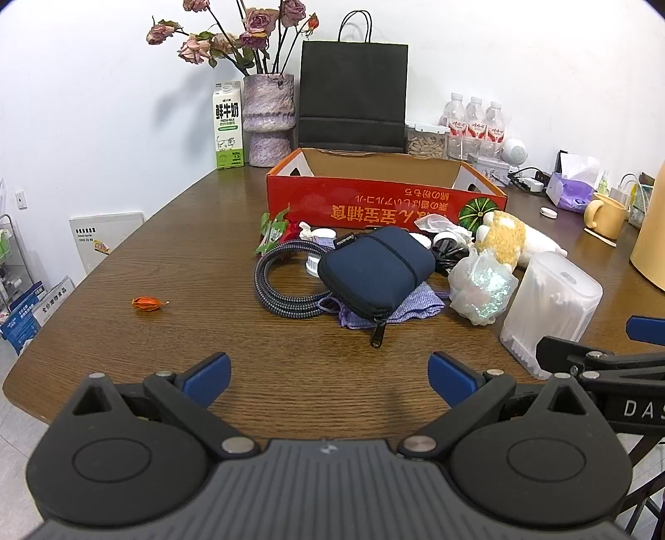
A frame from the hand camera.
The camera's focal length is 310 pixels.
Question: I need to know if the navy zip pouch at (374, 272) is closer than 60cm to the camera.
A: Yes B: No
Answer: A

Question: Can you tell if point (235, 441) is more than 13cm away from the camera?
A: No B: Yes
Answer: A

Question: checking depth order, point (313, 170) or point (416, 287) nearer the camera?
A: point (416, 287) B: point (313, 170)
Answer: A

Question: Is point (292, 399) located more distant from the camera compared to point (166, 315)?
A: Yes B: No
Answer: B

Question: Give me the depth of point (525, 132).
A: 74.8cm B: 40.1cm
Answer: A

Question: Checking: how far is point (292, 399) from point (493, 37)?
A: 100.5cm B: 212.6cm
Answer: A

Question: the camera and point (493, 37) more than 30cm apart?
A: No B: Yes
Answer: B

